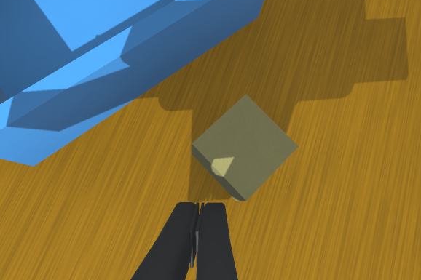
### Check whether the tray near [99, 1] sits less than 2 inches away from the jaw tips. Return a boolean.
False

